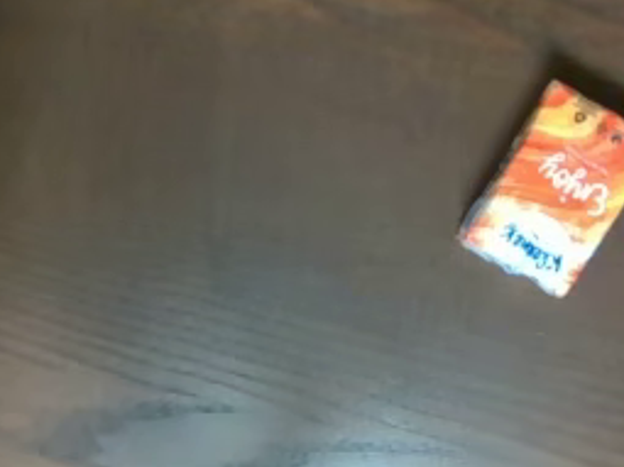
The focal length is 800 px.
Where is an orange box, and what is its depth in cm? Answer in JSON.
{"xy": [544, 213], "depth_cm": 32.0}
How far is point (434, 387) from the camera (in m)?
0.37
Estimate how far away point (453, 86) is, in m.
0.35
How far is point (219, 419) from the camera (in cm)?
38.6
